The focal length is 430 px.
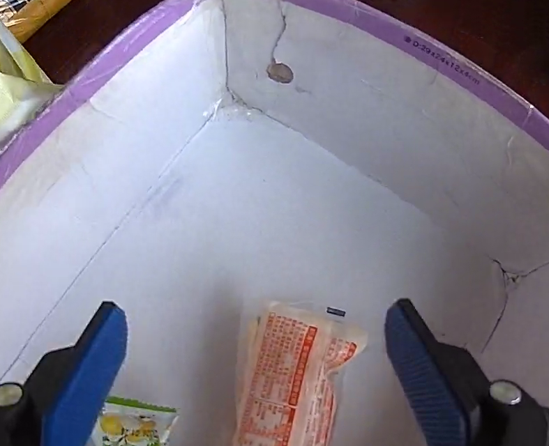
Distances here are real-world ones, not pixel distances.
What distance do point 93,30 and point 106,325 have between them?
1024mm

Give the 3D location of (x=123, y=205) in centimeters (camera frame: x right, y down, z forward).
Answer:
(-9.3, -1.0, 25.6)

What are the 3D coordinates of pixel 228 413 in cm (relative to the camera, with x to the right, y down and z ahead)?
(-2.5, 11.0, 22.8)

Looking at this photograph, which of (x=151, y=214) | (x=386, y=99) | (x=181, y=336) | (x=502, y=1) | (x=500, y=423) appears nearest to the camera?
(x=500, y=423)

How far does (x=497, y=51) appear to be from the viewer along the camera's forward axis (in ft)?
3.019

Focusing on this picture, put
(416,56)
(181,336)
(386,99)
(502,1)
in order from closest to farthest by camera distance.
(416,56), (386,99), (181,336), (502,1)

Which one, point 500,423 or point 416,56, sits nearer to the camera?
point 500,423

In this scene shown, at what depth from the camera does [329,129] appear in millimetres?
268

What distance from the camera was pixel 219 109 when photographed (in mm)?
288

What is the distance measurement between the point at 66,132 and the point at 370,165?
18.3 centimetres

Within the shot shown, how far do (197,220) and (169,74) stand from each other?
9.4 cm

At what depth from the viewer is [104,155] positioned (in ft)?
0.692

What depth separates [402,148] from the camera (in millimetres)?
242

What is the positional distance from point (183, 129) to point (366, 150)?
117mm

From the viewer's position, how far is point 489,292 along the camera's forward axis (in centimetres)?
25.5

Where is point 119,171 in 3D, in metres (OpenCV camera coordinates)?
(-0.088, -0.029, 0.232)

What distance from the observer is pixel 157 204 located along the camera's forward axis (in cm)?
26.9

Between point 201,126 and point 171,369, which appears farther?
point 201,126

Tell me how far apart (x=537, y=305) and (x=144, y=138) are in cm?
24.6

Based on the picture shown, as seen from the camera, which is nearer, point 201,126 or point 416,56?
point 416,56

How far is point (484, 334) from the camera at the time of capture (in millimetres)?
246

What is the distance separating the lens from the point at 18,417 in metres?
0.063

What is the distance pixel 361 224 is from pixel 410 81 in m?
0.100
